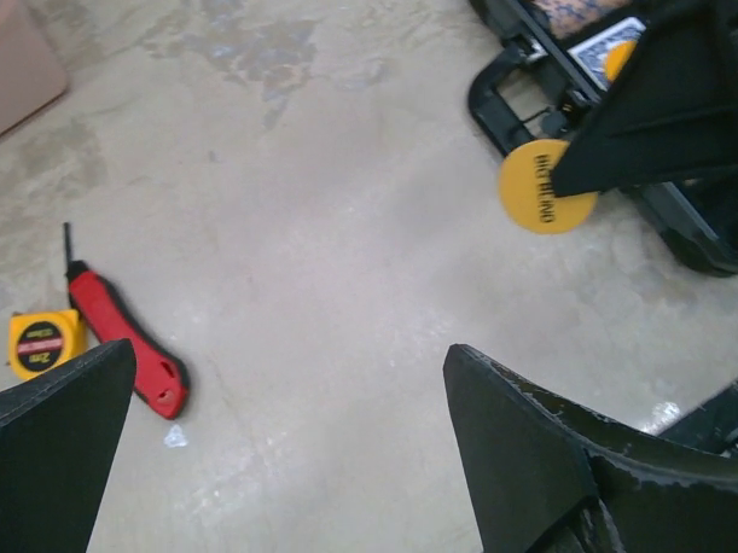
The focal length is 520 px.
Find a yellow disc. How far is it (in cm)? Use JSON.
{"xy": [547, 214], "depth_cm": 26.2}
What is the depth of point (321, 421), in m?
0.39
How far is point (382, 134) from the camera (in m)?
0.44
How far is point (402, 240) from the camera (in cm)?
41.8
